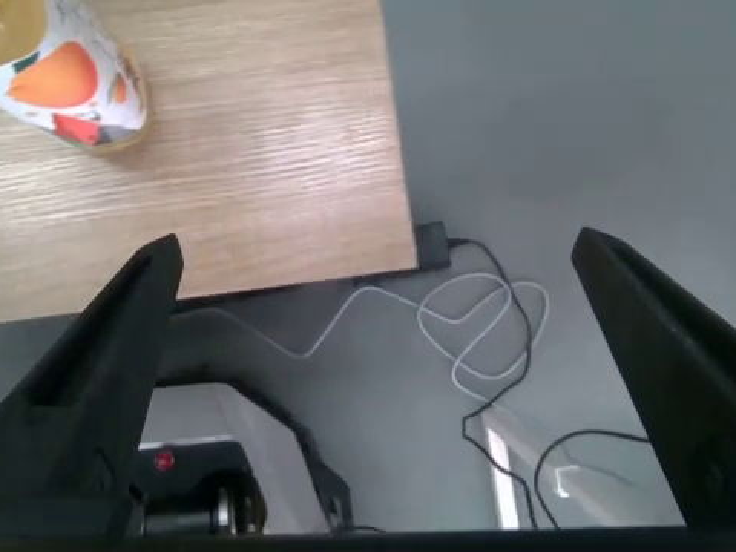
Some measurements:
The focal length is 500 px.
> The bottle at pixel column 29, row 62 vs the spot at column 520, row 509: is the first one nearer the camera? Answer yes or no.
Yes.
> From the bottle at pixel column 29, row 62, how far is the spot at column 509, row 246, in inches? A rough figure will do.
Roughly 41 in.
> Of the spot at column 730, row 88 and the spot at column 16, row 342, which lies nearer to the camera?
The spot at column 16, row 342 is nearer.
